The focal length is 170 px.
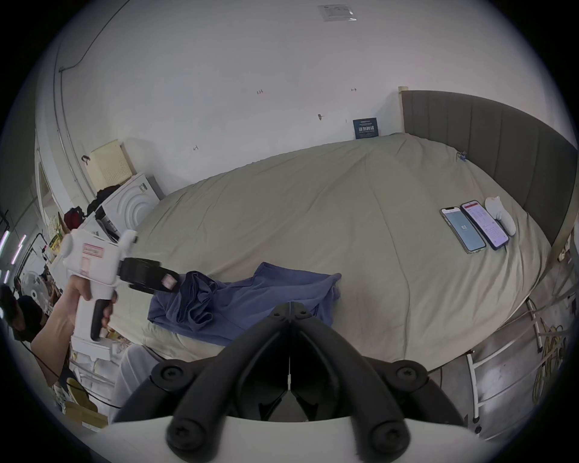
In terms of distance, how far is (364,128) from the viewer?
988 millimetres

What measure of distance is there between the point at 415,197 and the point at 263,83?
1120 mm

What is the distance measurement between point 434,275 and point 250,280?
1.142ft

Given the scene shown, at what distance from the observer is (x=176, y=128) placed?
3.357 ft

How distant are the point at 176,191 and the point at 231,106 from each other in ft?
2.721

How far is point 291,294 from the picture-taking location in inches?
10.26

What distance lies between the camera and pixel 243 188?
29.17 inches

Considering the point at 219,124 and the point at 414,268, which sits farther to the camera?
the point at 219,124

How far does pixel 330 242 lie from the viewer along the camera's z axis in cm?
36.1

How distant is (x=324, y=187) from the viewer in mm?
538

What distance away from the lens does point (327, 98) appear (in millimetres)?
886

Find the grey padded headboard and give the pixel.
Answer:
[508, 147]

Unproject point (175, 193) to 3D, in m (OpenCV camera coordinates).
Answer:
(-0.935, -0.317, 1.187)

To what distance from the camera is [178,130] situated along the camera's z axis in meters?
1.035

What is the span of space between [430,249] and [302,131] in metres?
1.086

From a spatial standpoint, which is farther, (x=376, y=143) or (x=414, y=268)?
(x=376, y=143)

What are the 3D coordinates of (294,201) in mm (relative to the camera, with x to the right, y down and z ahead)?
(14, -95, 523)

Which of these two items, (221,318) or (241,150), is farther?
(241,150)
